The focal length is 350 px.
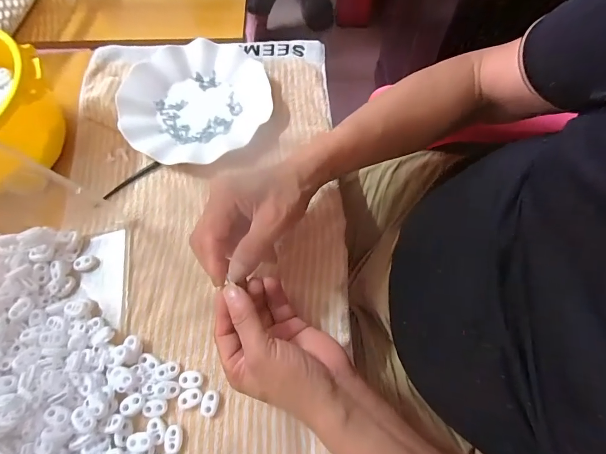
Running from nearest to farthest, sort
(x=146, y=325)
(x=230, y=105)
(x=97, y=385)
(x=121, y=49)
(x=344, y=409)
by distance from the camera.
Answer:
(x=344, y=409)
(x=97, y=385)
(x=146, y=325)
(x=230, y=105)
(x=121, y=49)

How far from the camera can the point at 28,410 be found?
29.5cm

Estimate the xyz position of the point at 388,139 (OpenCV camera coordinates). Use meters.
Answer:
(0.093, -0.095, 0.385)

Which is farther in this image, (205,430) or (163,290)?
(163,290)

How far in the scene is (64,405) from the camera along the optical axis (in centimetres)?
30.5

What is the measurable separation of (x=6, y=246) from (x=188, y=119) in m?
0.235

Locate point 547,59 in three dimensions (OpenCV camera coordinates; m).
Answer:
(0.214, -0.147, 0.309)

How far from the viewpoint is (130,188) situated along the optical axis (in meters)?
0.412

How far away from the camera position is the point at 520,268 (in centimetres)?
33.7

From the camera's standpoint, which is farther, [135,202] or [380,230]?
[380,230]

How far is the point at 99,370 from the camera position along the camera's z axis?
327mm

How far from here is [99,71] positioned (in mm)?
480

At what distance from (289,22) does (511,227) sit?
1.232 meters

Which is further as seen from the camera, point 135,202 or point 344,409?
point 135,202

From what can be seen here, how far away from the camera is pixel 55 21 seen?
0.525m

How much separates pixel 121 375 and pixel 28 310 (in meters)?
0.117

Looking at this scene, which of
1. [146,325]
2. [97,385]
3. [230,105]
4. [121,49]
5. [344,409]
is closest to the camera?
[344,409]

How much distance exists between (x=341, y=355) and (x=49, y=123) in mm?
410

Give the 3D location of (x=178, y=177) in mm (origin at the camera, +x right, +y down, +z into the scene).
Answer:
(-144, -57, 411)

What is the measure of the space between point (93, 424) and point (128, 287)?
125mm

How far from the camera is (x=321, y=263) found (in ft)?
1.241

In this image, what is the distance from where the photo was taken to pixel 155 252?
0.385 metres

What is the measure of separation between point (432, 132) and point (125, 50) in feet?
1.408
